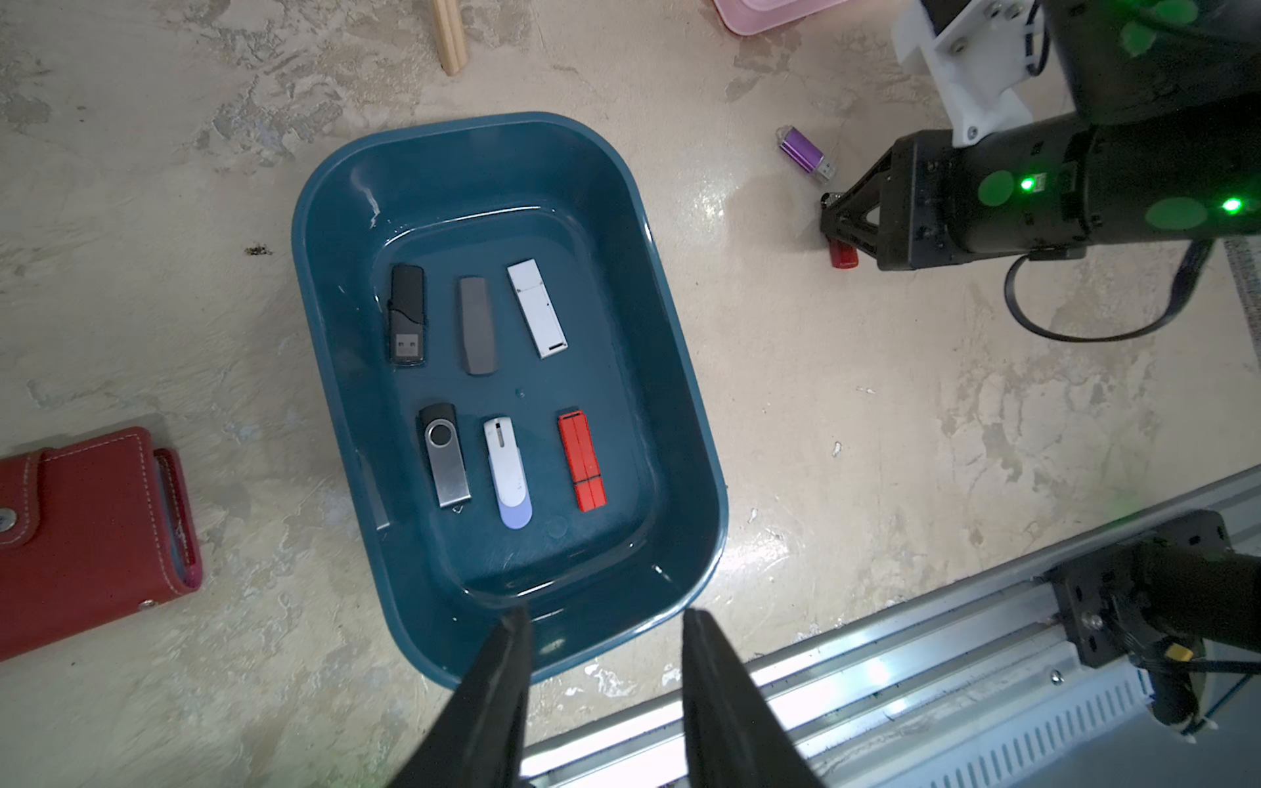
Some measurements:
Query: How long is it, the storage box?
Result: 0.242 meters
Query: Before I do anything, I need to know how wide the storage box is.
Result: 0.163 meters
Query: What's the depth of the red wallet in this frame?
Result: 0.198 meters
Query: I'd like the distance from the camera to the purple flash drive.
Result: 0.333 meters
